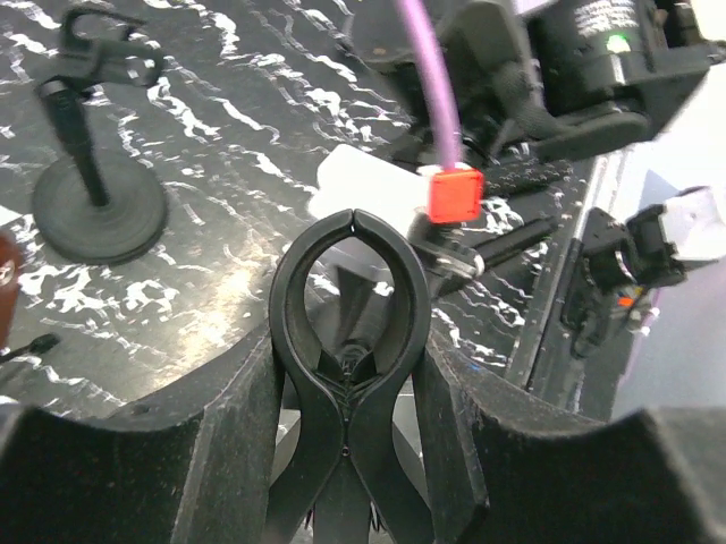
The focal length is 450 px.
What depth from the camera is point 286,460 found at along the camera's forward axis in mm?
123

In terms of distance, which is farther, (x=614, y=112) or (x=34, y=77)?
(x=34, y=77)

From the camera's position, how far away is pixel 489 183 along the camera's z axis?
554mm

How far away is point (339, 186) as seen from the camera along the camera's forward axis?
180 mm

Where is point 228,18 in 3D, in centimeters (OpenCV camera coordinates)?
(-15.3, -31.1, 53.3)

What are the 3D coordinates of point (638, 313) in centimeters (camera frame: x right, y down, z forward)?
(39.3, 5.2, 61.0)

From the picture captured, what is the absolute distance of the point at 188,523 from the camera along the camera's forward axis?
6.6 centimetres

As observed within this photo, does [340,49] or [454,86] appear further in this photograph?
[340,49]

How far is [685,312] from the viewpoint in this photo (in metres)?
0.654

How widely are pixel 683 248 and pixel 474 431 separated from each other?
1.685 ft

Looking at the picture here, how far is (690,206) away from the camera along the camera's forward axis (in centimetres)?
45.1

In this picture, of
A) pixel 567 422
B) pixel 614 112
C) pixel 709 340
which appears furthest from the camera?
pixel 709 340

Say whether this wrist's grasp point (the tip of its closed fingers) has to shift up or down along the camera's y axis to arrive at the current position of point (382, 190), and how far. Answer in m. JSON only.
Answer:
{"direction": "up", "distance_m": 0.052}

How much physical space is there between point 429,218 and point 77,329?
35.0 cm

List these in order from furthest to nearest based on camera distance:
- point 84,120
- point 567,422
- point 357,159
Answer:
point 84,120 → point 357,159 → point 567,422

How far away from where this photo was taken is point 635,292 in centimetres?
58.4

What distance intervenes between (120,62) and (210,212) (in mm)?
214

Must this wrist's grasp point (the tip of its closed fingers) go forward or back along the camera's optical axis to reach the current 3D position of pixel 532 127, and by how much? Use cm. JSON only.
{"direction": "forward", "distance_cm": 7.6}

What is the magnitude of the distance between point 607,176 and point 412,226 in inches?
25.39

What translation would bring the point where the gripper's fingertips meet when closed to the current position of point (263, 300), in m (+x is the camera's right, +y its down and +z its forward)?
(-0.089, 0.007, 0.298)

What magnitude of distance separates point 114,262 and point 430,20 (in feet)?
1.144

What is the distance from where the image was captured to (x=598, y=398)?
0.551 m

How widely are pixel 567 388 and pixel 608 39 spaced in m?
0.443

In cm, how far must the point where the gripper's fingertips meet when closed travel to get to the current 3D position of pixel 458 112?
14.6

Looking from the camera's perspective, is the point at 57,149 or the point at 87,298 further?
the point at 57,149

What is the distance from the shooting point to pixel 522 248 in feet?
1.817

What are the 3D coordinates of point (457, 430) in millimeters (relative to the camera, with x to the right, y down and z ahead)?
(19, 29, 84)
